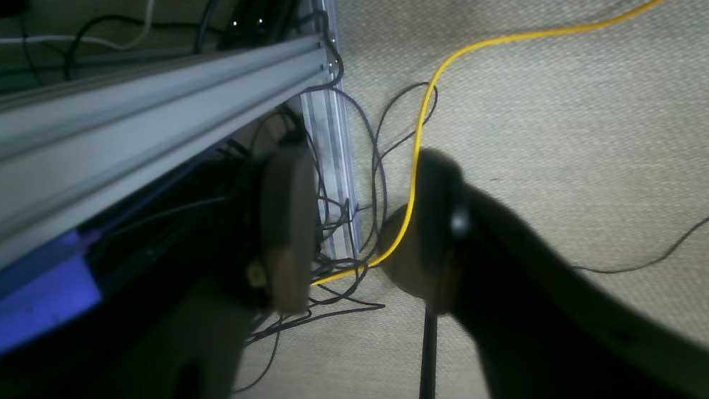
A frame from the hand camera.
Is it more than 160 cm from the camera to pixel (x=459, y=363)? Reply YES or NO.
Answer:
NO
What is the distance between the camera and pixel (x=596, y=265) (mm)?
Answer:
I'd estimate 651 mm.
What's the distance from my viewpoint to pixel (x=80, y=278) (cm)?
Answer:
About 17.5 cm from the camera.
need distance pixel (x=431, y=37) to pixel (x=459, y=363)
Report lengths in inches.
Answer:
roughly 25.8 in
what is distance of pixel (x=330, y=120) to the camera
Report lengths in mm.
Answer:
It's roughly 612 mm from the lens.
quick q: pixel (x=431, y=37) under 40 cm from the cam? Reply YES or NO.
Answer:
NO
